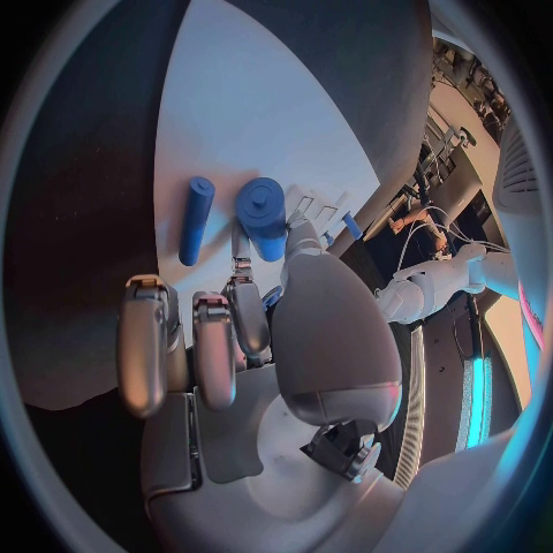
* **the blue rod at (196, 220) major axis length:** 5 centimetres
* **camera range to the blue rod at (196, 220):** 8 centimetres
